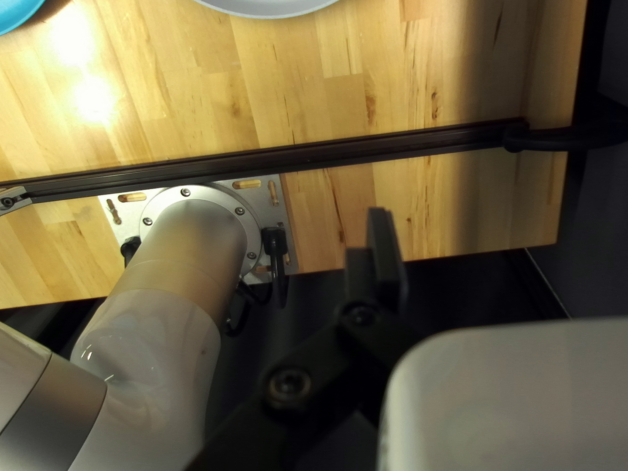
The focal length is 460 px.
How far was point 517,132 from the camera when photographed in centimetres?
41.0

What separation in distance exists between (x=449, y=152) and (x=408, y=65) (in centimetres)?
9.3

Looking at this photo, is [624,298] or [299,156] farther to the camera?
[624,298]

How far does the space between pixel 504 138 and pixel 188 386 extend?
1.095 ft

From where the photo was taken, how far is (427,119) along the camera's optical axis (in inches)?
16.89

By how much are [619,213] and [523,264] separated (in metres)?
0.184

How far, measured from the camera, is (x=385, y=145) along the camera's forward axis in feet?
1.441

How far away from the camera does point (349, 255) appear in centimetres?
13.3

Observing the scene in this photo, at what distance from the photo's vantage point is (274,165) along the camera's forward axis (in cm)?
44.7

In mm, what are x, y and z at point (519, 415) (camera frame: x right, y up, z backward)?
(29, -25, -63)

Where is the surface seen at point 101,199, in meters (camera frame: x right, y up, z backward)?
(-0.216, 0.037, -0.480)

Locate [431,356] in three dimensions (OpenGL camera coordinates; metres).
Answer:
(0.019, -0.020, -0.074)

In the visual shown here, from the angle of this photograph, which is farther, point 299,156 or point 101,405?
point 299,156

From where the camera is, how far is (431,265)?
64.0 cm

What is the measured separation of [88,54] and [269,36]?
6.28 inches

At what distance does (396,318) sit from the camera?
0.102 m

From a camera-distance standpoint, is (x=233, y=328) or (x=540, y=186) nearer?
(x=540, y=186)

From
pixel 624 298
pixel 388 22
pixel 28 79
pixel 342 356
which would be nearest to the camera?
pixel 342 356

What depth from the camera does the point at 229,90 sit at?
42.2cm

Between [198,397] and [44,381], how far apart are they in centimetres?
9.2

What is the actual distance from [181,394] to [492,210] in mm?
353

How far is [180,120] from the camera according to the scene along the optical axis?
439 mm

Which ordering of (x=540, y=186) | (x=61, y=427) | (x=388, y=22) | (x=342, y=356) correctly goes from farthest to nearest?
(x=540, y=186) > (x=388, y=22) > (x=61, y=427) > (x=342, y=356)
